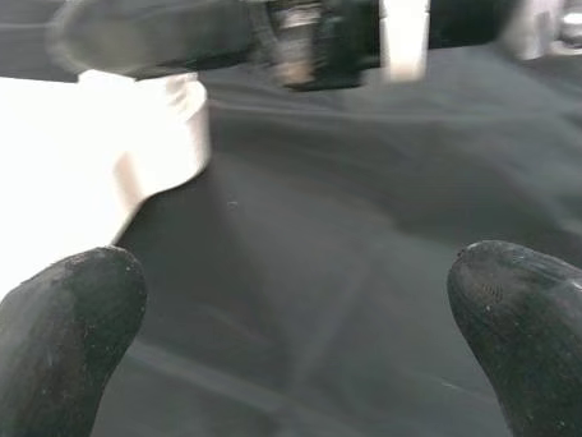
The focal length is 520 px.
### What's the camera depth reading for the spot at pixel 180,125? Report lengths in centimeters. Roughly is fine.
23 cm

### What is the depth value of the spot at pixel 509,130? Report lengths in centimeters. Roughly is fine.
27 cm

### Which one is more in the foreground, the spot at pixel 387,396 or the spot at pixel 119,280?
the spot at pixel 119,280

### Tell me the distance from the viewpoint to the spot at pixel 557,161. Report lengths in centimeters. Roughly is fine.
25 cm

### Next: the spot at pixel 148,217 or the spot at pixel 379,391, which is closer to the camera?
the spot at pixel 379,391

### Please determine how far apart the spot at pixel 557,161 and the spot at pixel 379,391 are. Report lengths in centimeters. Roughly is fine.
15 cm

### Work out how far the spot at pixel 180,125 is from the spot at pixel 148,217. Report lengths in centimeters. Roughly is fine.
4 cm

### What is the direct line distance between the spot at pixel 387,396 and the spot at pixel 119,280? Report lengths in centimeters. Roughly is fine.
10 cm

